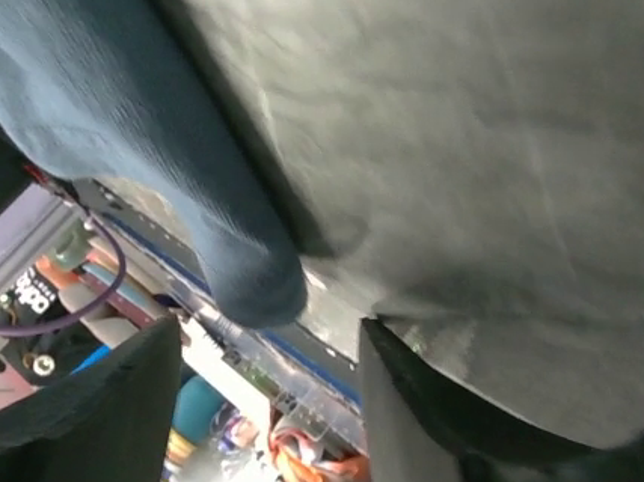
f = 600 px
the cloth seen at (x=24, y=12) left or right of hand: left
